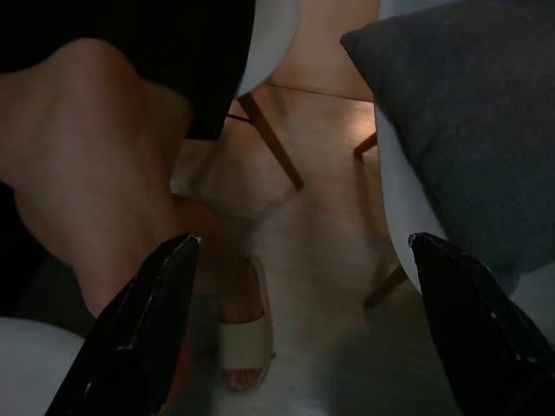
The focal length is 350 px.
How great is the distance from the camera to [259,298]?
0.741m

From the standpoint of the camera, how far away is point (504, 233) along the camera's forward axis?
0.269m

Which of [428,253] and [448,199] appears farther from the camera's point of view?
[448,199]

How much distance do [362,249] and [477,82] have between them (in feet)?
1.707

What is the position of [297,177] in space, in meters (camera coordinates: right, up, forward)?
(0.037, 0.066, 0.818)

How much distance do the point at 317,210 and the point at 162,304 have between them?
756 millimetres

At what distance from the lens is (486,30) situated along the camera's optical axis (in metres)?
0.315

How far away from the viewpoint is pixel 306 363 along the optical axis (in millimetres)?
705

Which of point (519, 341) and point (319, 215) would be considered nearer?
point (519, 341)

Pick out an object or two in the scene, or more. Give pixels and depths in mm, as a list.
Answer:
- pale sandal (243, 333): 699 mm

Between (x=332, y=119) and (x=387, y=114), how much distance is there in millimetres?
556

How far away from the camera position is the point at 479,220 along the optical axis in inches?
10.96

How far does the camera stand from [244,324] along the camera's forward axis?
69.8 centimetres

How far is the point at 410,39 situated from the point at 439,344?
1.043 ft

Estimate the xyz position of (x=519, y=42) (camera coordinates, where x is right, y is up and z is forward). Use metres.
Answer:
(0.203, 0.140, 0.303)

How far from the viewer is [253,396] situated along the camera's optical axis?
0.709 meters

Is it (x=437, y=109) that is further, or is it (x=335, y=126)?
(x=335, y=126)

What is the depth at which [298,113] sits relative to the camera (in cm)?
91.9
